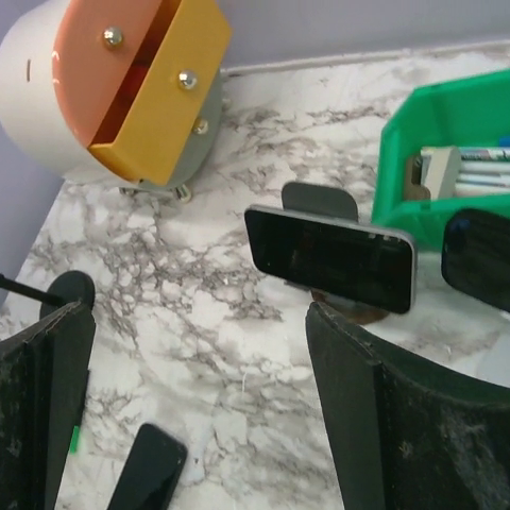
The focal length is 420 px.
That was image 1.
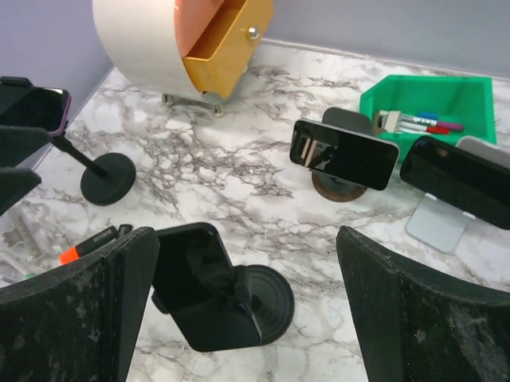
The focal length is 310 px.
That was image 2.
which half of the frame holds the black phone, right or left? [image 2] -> Right
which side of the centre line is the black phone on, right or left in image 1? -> Right
